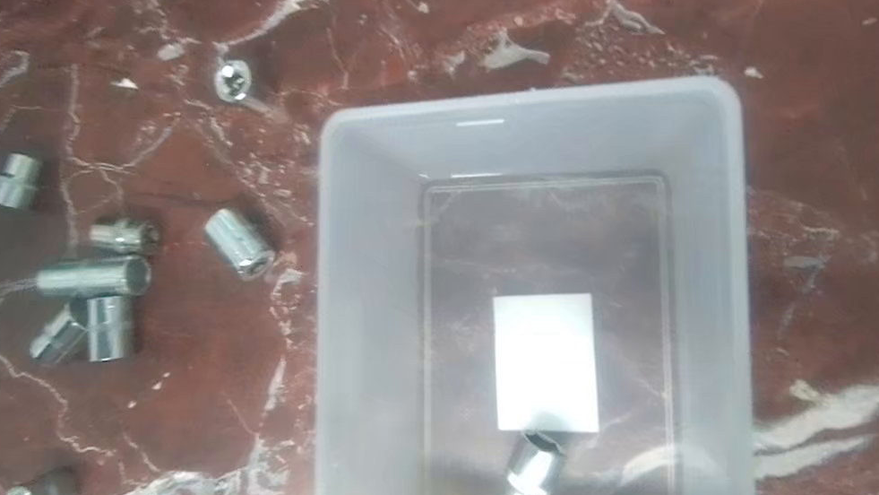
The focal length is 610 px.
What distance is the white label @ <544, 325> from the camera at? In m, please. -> Close to 0.221 metres.
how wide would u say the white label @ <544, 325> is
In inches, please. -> Close to 1.4 inches.
